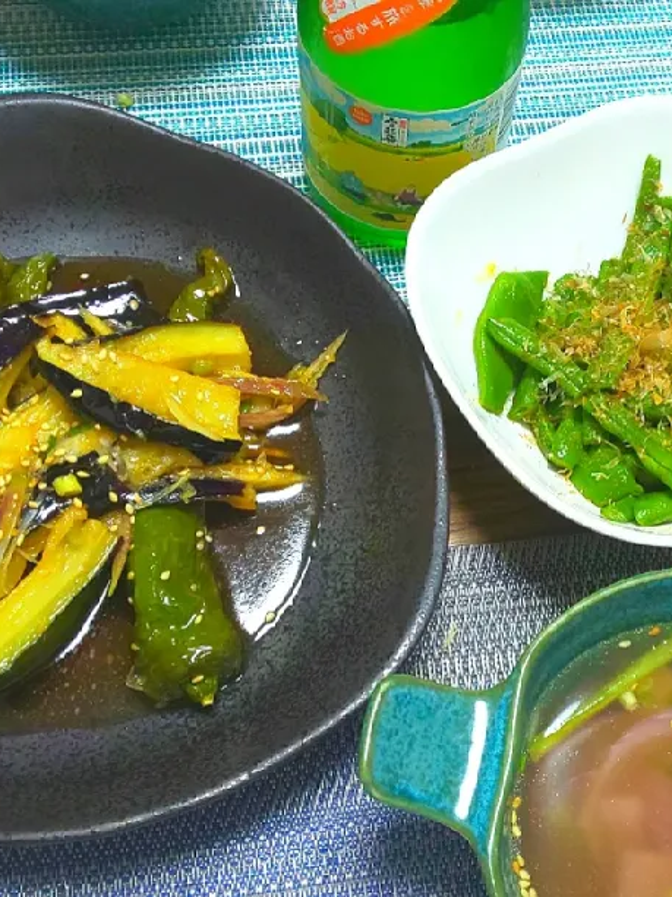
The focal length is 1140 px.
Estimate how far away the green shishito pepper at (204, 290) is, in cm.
39.0
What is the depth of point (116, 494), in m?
0.349
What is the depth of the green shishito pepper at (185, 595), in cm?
33.2
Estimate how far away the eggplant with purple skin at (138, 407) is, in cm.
35.0
